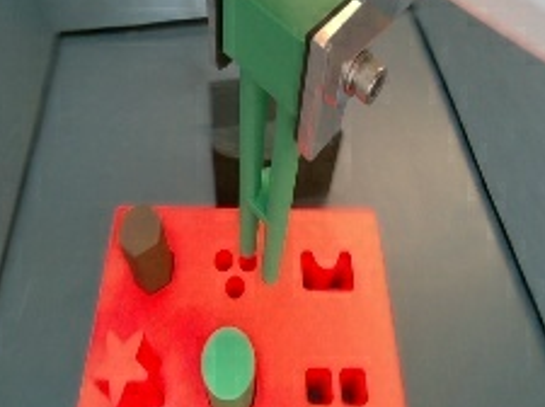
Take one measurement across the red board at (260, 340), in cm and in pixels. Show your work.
Physical span ~ 22.6 cm
Edges: (93, 340), (393, 340)
Span in the image = 393 - 93 = 300 px
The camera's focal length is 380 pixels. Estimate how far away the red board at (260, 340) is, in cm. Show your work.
Depth = focal length * physical span / span in the image = 380 * 22.6 / 300 = 28.6 cm
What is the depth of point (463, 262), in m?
0.365
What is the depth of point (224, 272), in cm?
30.8
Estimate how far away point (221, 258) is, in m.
0.322
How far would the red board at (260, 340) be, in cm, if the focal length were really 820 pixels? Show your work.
Depth = focal length * physical span / span in the image = 820 * 22.6 / 300 = 61.8 cm
